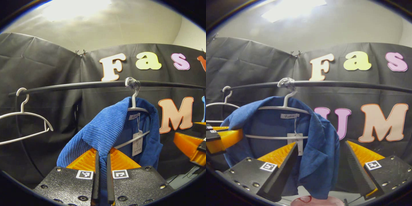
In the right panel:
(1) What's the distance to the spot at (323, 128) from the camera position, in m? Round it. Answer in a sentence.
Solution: The depth is 0.29 m.
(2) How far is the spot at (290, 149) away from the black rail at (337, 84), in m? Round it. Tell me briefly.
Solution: roughly 0.20 m
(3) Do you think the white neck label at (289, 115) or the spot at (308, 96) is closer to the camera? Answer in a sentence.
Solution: That would be the white neck label at (289, 115).
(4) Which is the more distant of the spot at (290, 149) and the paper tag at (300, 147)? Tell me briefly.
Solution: Farther: the paper tag at (300, 147)
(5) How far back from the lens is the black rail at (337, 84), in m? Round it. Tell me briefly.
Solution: Depth: 0.23 m.
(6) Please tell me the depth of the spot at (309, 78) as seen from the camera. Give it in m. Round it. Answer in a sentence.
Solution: The camera is 0.88 m from the spot at (309, 78).
